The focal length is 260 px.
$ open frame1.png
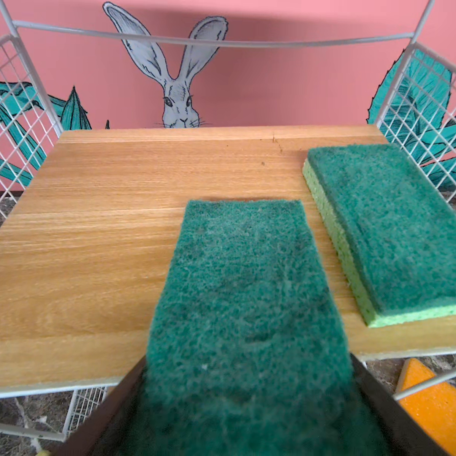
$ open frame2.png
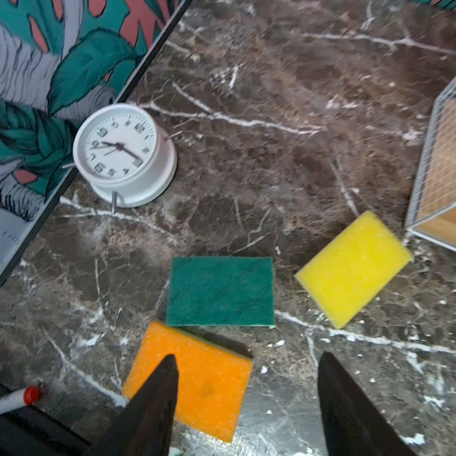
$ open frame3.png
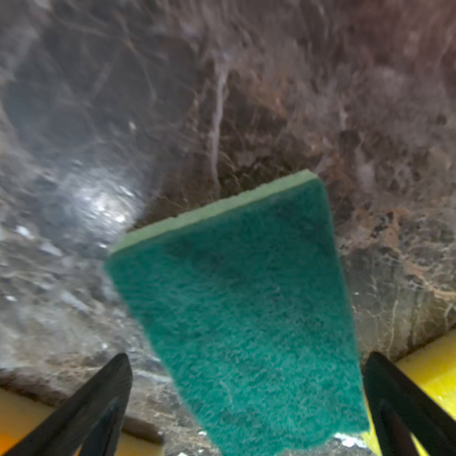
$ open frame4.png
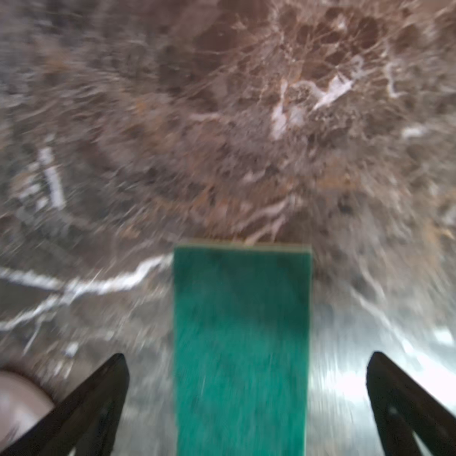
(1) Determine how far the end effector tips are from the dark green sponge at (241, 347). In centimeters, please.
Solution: 5.3
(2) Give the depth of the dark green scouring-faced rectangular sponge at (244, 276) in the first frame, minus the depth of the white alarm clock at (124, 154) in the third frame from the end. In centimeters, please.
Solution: -19.7
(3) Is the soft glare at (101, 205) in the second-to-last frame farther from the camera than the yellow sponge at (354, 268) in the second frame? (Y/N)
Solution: N
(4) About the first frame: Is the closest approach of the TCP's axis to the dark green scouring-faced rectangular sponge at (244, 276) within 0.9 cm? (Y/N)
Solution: N
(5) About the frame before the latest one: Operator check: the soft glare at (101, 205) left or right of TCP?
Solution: left
